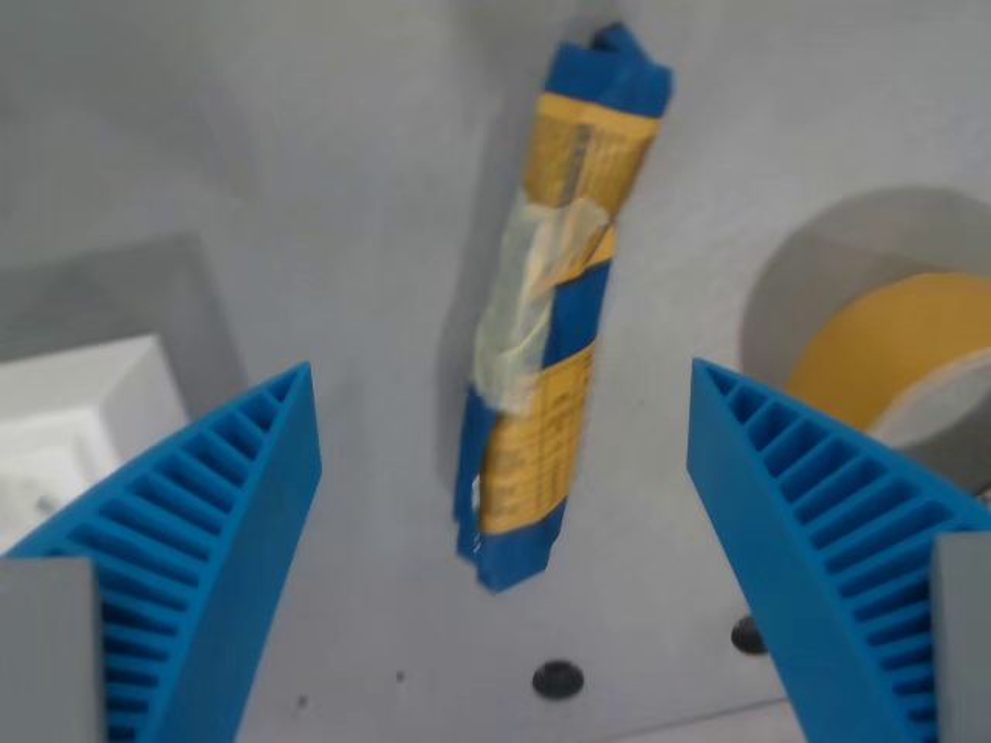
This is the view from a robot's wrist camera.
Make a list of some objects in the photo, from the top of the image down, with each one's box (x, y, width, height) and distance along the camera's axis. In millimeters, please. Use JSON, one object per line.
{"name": "blue and yellow packet", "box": [454, 25, 218, 566], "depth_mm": 218}
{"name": "yellow tape roll", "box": [785, 272, 206, 158], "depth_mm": 251}
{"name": "white box", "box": [0, 336, 187, 217], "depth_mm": 236}

